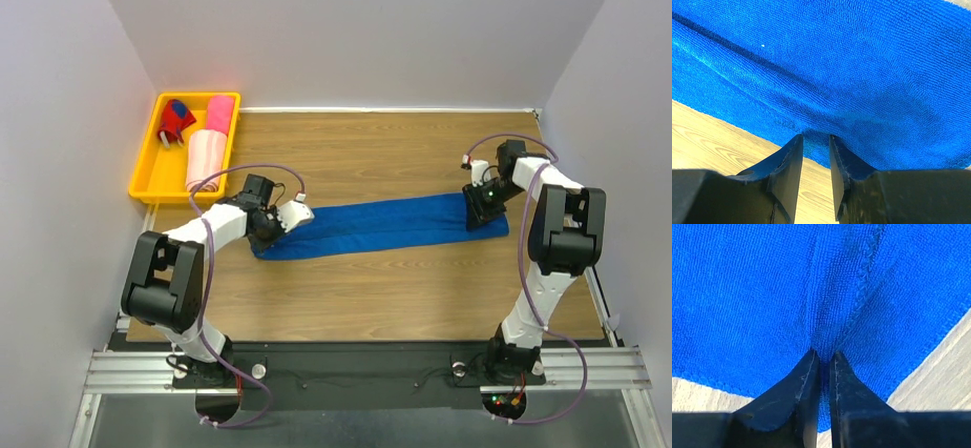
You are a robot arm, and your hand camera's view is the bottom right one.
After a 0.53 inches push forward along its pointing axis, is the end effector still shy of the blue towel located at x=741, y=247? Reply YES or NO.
YES

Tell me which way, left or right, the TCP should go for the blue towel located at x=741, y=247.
left

